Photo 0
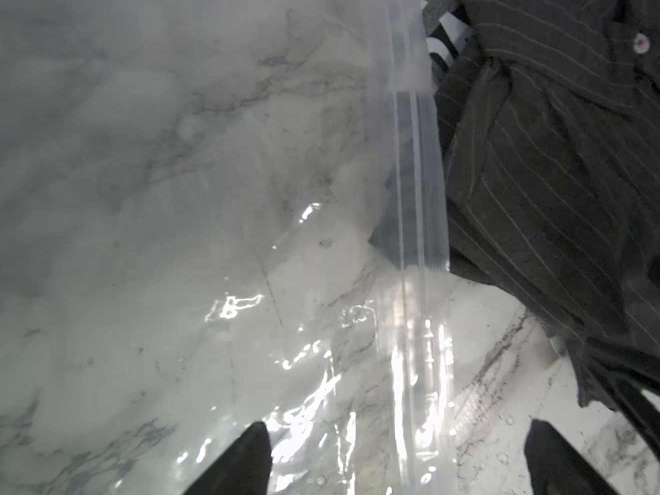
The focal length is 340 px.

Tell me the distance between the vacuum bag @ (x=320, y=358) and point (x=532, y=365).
About 13.2 centimetres

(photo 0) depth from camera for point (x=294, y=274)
About 18.0 centimetres

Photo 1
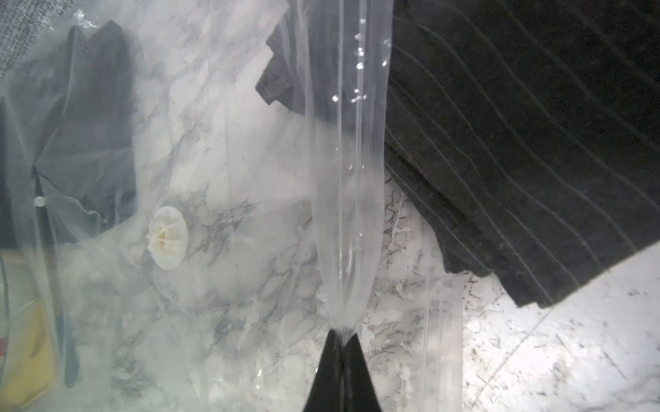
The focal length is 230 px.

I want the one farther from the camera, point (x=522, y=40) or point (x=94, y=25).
Point (x=94, y=25)

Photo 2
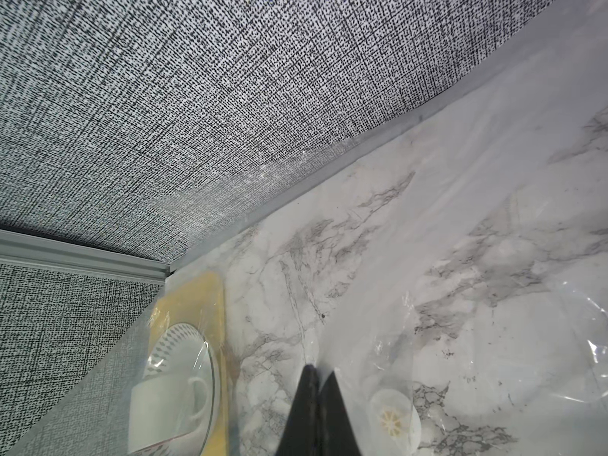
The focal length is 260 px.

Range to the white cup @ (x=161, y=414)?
About 34.2 centimetres

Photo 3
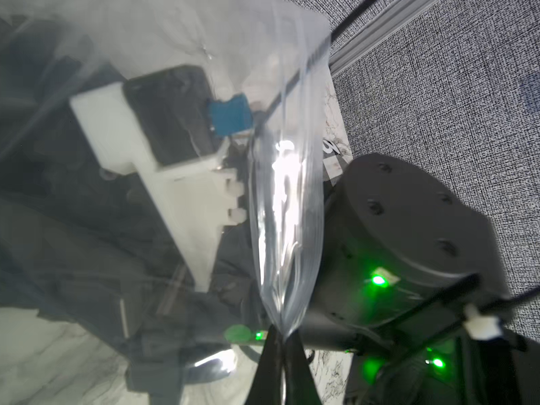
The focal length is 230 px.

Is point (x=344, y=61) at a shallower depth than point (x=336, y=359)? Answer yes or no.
No

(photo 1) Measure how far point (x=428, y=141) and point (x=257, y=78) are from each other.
About 14.5 centimetres

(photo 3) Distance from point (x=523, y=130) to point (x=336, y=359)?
About 52.0 centimetres

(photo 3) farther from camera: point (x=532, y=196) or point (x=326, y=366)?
Point (x=532, y=196)

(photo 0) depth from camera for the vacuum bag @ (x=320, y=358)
About 18.1 centimetres

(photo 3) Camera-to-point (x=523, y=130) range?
About 40.7 centimetres

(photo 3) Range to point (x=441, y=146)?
About 49.4 centimetres

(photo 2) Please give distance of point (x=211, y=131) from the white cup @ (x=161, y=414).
About 35.8 centimetres

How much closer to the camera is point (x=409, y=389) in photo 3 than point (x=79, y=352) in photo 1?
15.4 centimetres

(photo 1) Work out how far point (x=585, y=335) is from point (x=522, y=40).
About 12.5 centimetres

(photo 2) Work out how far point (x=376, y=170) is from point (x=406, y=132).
About 5.7 centimetres

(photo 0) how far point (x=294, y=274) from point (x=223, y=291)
About 3.5 centimetres

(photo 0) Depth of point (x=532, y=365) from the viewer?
About 19.0 centimetres

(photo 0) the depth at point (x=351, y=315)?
About 18.2 centimetres

